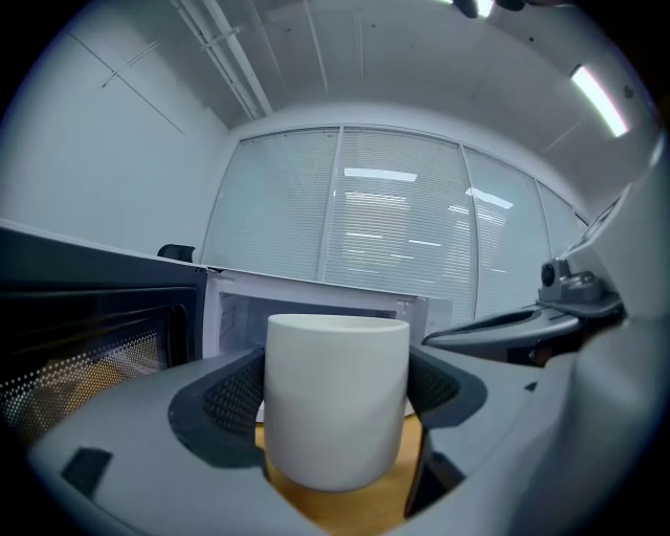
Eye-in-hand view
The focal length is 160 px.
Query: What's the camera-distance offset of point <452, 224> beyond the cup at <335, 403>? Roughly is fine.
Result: 37in.
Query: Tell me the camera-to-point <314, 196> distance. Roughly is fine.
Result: 44in.
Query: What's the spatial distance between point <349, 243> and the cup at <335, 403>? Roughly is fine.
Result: 41in.
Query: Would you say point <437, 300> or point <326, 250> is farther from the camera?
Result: Point <326, 250>.
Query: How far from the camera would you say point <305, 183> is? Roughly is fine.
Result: 45in.
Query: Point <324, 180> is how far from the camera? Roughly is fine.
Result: 44in.
